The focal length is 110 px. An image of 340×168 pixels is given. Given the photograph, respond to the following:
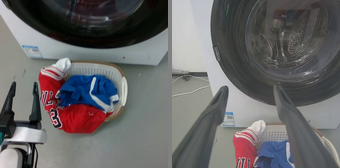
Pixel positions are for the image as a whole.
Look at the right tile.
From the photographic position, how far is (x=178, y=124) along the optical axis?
0.675m

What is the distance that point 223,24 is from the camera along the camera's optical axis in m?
0.309

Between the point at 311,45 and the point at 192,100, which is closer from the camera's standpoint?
the point at 311,45

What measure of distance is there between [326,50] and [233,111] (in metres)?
0.460

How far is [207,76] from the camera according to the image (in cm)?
112.4

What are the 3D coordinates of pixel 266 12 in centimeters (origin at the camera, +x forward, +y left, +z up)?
(33.8, -3.3, 21.7)

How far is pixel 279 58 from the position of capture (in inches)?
17.14

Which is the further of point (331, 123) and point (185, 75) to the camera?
point (185, 75)

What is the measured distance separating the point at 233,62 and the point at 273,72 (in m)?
0.165

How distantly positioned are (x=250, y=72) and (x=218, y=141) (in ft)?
1.364

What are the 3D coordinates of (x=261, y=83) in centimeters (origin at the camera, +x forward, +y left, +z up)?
(41.6, -1.7, 0.3)

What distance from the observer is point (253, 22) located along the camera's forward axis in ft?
1.136

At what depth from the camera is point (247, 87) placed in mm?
416

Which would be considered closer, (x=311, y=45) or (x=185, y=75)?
(x=311, y=45)

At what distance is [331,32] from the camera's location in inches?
14.08

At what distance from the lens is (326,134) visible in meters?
0.598

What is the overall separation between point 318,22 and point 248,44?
23.8 centimetres
